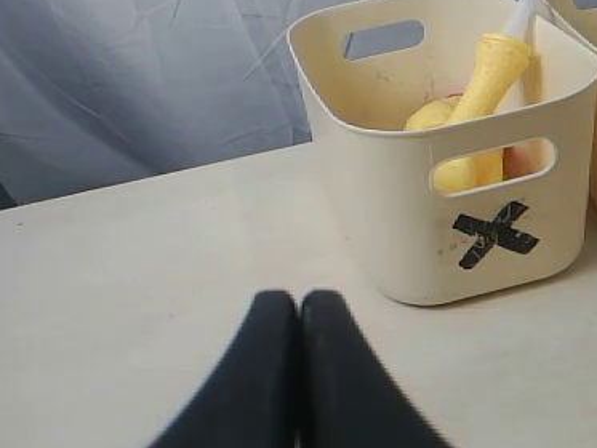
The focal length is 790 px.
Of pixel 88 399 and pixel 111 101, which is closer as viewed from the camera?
pixel 88 399

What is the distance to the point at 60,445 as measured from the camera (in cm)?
50.5

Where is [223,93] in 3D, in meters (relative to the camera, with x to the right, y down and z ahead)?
(-0.089, -0.154, 0.919)

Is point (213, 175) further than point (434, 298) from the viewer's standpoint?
Yes

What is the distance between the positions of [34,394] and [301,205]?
0.856 ft

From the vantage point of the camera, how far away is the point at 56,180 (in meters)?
1.061

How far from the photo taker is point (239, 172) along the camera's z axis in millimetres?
752

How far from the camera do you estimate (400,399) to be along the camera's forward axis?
0.087 metres

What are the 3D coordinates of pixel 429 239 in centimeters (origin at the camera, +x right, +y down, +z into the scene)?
(8.4, 0.9, 50.8)

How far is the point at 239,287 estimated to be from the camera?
0.604 m

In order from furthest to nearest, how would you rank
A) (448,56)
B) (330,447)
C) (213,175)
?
1. (213,175)
2. (448,56)
3. (330,447)

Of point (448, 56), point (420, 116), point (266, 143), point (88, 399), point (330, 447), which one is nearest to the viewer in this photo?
point (330, 447)

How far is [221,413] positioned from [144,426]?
1.459ft

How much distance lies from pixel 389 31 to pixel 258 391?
69.0 cm

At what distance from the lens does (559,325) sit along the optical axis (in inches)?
20.54

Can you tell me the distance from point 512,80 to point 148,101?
49.9 cm

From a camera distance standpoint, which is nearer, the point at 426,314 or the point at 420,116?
the point at 426,314

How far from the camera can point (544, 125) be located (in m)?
0.472

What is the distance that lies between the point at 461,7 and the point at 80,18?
44.6 cm

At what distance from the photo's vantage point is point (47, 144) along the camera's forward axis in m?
1.019

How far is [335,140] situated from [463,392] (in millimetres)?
173

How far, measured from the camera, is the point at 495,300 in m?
0.549

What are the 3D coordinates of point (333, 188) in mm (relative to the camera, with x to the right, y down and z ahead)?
(27, -27, 602)
